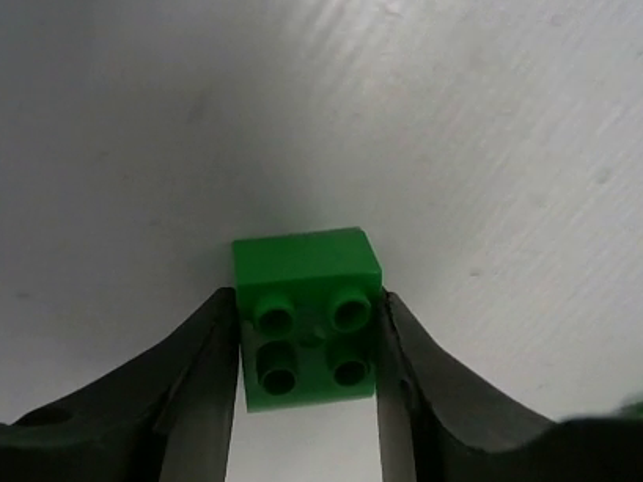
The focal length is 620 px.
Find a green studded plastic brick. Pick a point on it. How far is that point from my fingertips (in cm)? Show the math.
Where the fingertips would meet: at (309, 303), depth ≈ 14.9 cm
Green studded plastic brick: at (308, 288), depth ≈ 13.3 cm
Forward = object depth - fingertip depth = 13.3 - 14.9 = -1.6 cm
Right of the fingertips ≈ 0.1 cm
Down from the fingertips ≈ -0.5 cm
Total distance = √(forward² + right² + down²) = √((-1.6)² + 0.1² + (-0.5)²) = 1.7 cm
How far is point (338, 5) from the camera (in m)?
0.124
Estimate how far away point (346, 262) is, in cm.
13.7
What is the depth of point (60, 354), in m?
0.150
